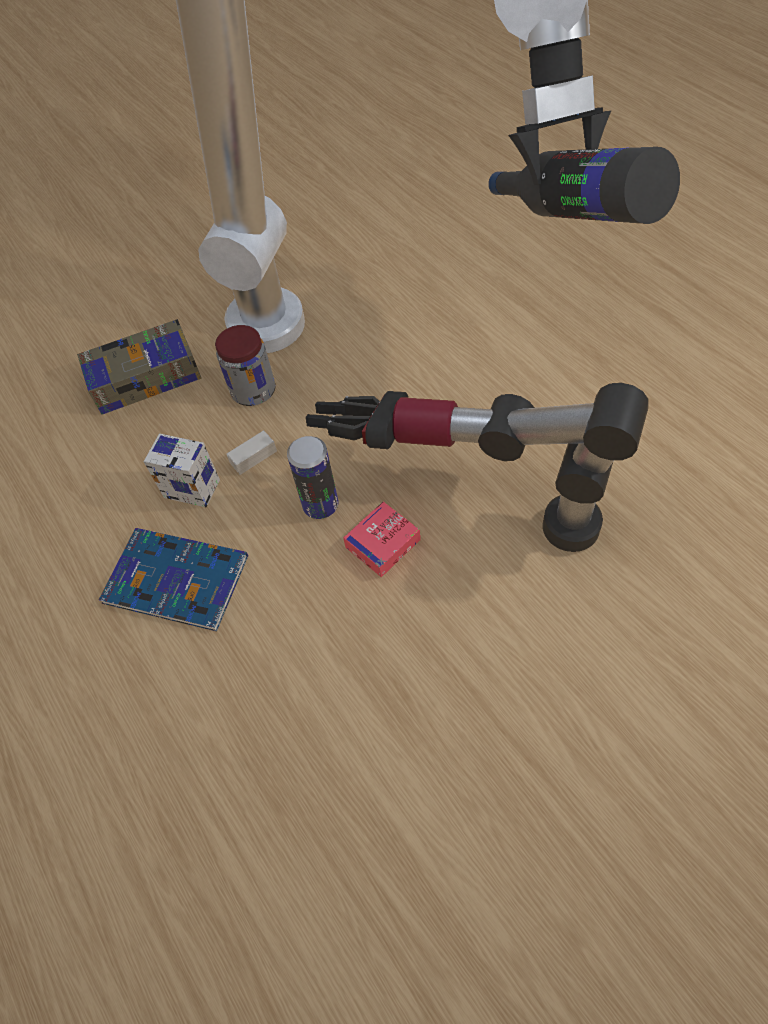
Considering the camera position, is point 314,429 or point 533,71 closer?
point 533,71

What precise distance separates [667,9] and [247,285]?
1.324 m

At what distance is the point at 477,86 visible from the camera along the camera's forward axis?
5.543 ft

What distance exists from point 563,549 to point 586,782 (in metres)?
0.306

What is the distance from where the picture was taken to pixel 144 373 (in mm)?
1236

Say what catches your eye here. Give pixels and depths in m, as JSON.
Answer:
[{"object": "bottle", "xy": [597, 184], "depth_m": 0.856}, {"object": "block", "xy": [251, 452], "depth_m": 1.170}]

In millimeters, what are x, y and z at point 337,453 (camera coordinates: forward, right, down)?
(1191, -71, -89)

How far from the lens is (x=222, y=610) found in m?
1.057

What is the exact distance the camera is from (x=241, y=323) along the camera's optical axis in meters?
1.306

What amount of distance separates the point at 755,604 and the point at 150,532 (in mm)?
826

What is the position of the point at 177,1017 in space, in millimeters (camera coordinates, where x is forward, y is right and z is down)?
(815, -214, 525)

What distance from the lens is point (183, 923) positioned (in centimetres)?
86.2

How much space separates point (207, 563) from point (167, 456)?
0.522ft

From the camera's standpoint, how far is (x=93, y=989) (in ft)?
2.738

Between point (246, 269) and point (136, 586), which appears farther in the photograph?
point (246, 269)

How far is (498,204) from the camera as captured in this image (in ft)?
4.838

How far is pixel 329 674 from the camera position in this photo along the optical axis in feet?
3.292

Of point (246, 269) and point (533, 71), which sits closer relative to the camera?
point (533, 71)
